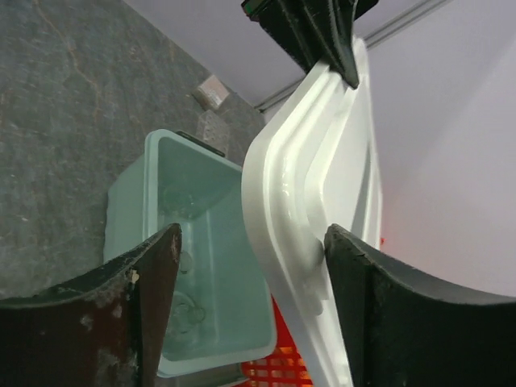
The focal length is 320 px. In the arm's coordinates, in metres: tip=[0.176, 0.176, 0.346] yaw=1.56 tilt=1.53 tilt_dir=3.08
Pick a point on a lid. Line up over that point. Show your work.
Lid: at (310, 176)
Spot straight below the gripper: (252, 231)
Error right in the picture ~ 0.011 m
Error up in the picture ~ 0.025 m
Picture right, in the arm's axes = (cos(yaw), sin(yaw)) = (cos(1.56), sin(1.56)) = (0.011, 1.000)
Picture up, in the arm's axes = (-sin(yaw), cos(yaw)) = (-1.000, 0.011)
Move = error right * picture right + error up * picture up = 0.011 * (0.011, 1.000) + 0.025 * (-1.000, 0.011) = (-0.025, 0.011) m
Goal = tip + move = (0.176, 0.176) + (-0.025, 0.011) = (0.151, 0.187) m
Distance to move = sqrt((-0.025)**2 + 0.011**2) = 0.027 m
Lined up already (within 0.02 m)? 0.027 >= 0.02, so no
